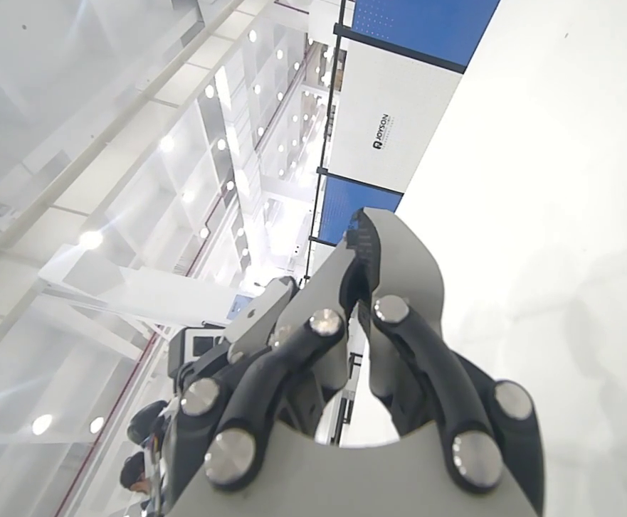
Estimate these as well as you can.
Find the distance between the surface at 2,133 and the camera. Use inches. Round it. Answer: 158 in.
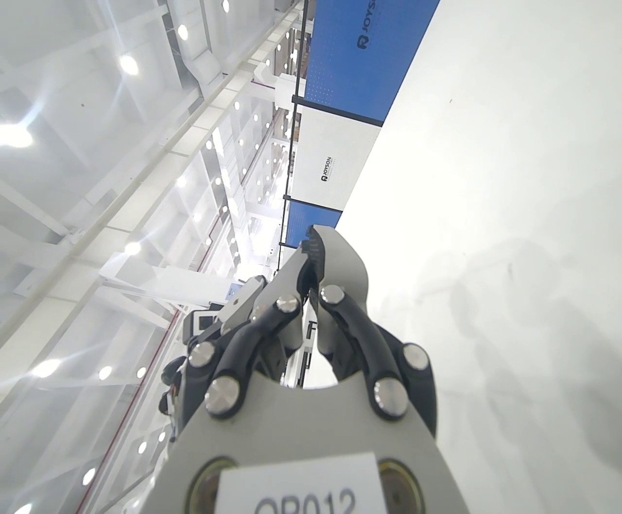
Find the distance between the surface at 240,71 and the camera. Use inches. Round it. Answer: 226 in.
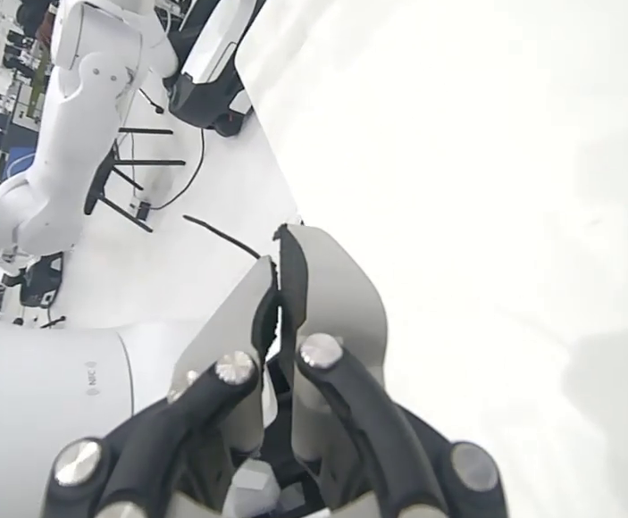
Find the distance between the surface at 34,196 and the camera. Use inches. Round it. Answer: 22 in.
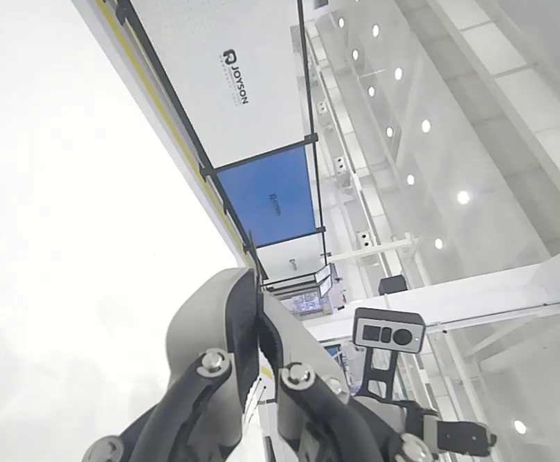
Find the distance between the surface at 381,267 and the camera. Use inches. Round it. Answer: 210 in.
